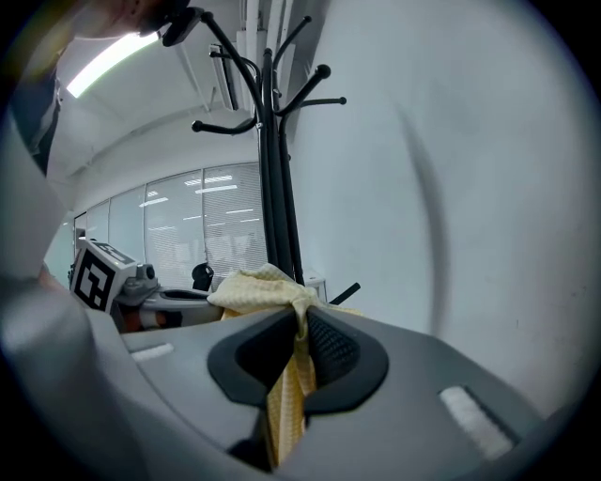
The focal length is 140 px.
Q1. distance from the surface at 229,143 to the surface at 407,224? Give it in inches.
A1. approximately 102.2 inches

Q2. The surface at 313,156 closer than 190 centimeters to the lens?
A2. yes

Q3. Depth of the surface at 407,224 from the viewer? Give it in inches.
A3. approximately 16.2 inches

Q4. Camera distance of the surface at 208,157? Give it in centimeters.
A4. approximately 185.8 centimeters

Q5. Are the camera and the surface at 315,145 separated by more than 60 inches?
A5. no

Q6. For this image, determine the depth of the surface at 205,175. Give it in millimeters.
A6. approximately 1834 millimeters

